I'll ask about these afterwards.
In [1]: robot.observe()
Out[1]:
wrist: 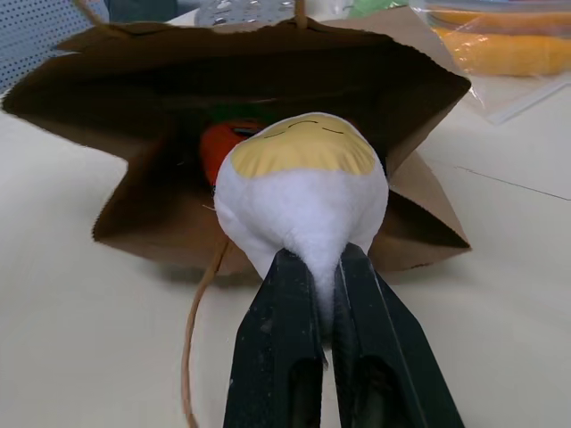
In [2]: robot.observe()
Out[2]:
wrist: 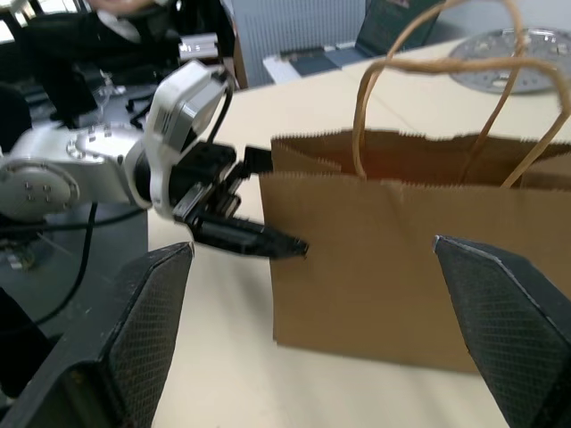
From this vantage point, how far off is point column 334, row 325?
The z-distance from the camera to point column 334, row 325 is 26.4 centimetres.
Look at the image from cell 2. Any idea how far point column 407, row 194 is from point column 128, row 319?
Point column 128, row 319 lies at a distance from point column 407, row 194 of about 16.5 centimetres.
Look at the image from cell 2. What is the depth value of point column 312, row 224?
The distance from the camera to point column 312, row 224 is 21.7 centimetres.
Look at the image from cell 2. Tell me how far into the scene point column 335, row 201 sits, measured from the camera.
The estimated depth of point column 335, row 201 from the camera is 20.6 centimetres.
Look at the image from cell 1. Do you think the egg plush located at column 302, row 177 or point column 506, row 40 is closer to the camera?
Looking at the egg plush located at column 302, row 177 and point column 506, row 40, the camera sits closer to the egg plush located at column 302, row 177.
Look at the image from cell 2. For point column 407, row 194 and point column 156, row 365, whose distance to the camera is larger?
Between point column 156, row 365 and point column 407, row 194, the one that lies farther from the camera is point column 407, row 194.
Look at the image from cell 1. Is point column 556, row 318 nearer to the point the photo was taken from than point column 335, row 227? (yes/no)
No.
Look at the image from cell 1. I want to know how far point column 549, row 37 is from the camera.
Point column 549, row 37 lies at roughly 34.1 centimetres from the camera.
